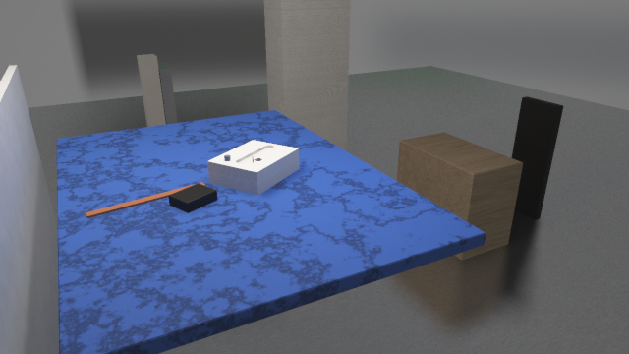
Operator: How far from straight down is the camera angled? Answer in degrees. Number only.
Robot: 67
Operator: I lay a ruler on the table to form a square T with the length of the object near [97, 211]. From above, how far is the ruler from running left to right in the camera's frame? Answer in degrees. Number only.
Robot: 53
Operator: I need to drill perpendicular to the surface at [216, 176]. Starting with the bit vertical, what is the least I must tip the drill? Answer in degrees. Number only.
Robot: 90
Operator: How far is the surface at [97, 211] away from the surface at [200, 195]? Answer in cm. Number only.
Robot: 22
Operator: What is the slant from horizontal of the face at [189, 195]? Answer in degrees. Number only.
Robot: 1
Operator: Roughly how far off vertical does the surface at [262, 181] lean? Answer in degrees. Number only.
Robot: 0
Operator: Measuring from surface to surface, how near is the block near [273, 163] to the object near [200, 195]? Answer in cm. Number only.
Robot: 6
